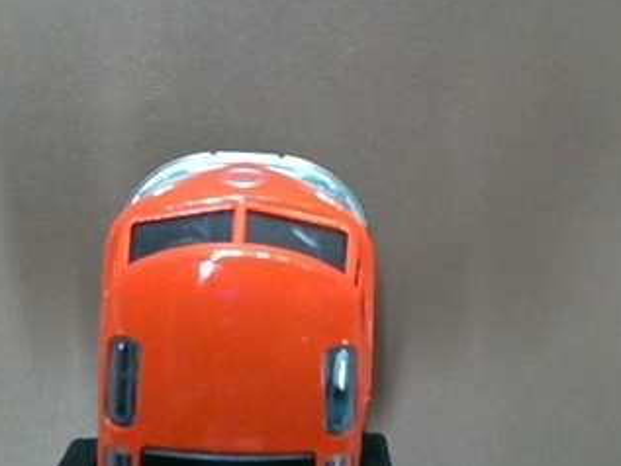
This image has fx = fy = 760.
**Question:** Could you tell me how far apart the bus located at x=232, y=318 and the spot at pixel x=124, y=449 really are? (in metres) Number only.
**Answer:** 0.028

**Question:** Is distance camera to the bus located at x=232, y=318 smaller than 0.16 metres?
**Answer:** Yes

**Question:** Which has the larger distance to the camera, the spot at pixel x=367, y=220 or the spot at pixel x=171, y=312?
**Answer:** spot at pixel x=367, y=220

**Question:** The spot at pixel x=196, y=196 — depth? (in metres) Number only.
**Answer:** 0.124

